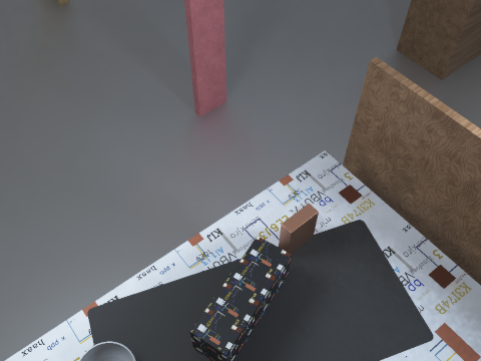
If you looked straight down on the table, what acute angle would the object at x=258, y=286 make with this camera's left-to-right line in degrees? 58 degrees
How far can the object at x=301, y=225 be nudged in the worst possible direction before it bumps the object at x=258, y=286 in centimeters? 3.6 cm
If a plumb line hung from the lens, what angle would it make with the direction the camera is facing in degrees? 36 degrees
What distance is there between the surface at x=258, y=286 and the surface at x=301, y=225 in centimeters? 15.4 cm
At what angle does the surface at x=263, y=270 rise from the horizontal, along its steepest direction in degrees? 0 degrees
